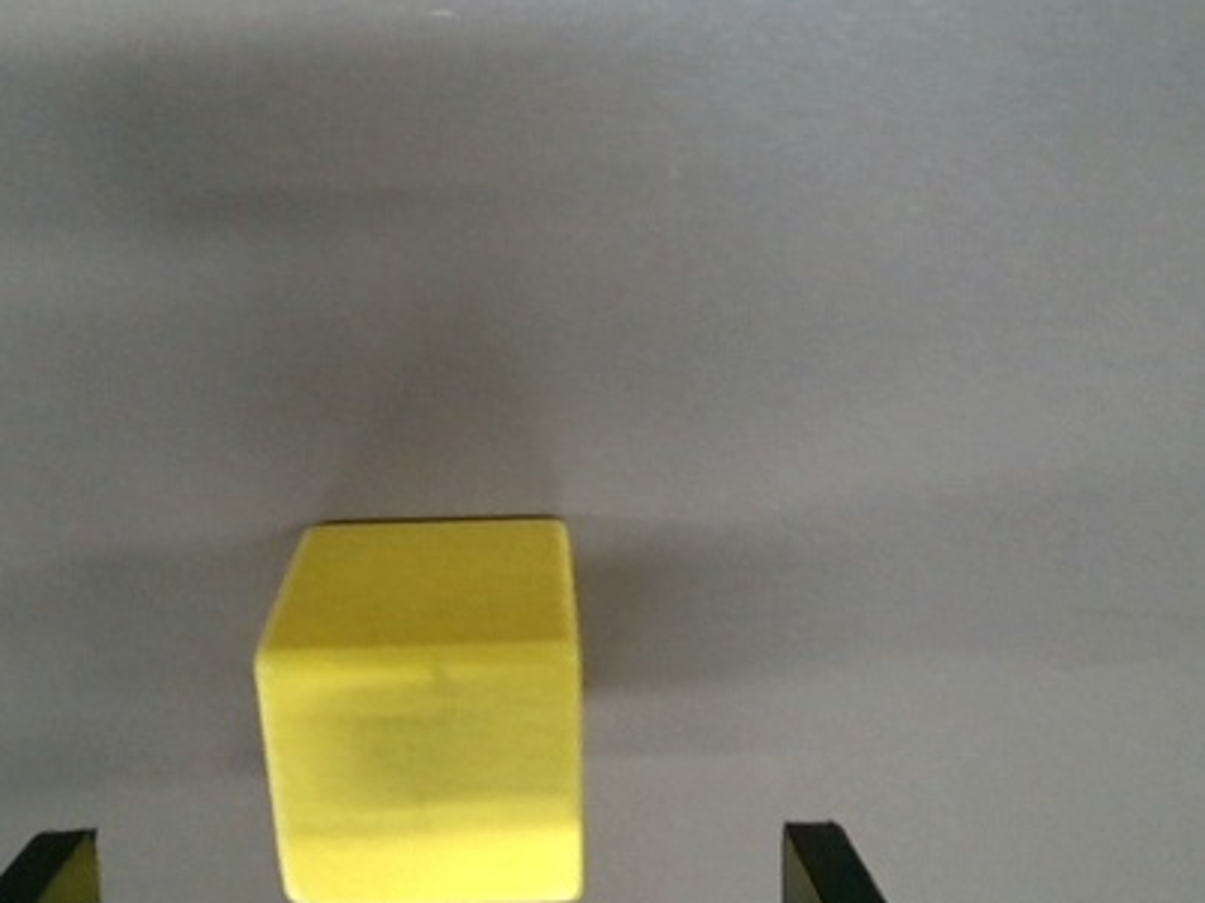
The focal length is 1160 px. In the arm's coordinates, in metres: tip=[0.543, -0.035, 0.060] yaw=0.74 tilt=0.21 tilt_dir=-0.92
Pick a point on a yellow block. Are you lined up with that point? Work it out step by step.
Yellow block: pixel (423, 683)
Where the gripper would land: (449, 780)
Error right in the image ≈ -0.004 m
Error up in the image ≈ 0.017 m
Image right, in the arm's axes = (cos(yaw), sin(yaw)) = (cos(0.74), sin(0.74)) = (0.738, 0.674)
Image up, in the arm's axes = (-sin(yaw), cos(yaw)) = (-0.674, 0.738)
Move = error right × image right + error up × image up = -0.004 × (0.738, 0.674) + 0.017 × (-0.674, 0.738) = (-0.014, 0.010) m
Target = tip + move = (0.543, -0.035) + (-0.014, 0.010) = (0.529, -0.025) m
Length of the move = √((-0.014)² + 0.010²) = 0.017 m
Lined up (within 0.02 m)? 0.017 < 0.02, so yes
